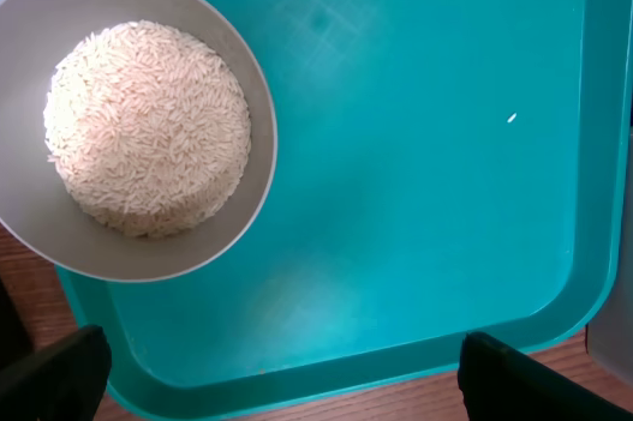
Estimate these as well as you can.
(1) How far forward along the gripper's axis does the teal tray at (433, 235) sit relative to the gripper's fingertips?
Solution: 4.9 in ahead.
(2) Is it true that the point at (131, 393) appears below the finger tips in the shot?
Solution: Yes.
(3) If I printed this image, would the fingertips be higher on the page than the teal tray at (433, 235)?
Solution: No.
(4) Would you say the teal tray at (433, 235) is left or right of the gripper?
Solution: That's right.
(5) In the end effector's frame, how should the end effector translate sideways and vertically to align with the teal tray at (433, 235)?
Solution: Shift 3.3 in to the right and 1.6 in down.
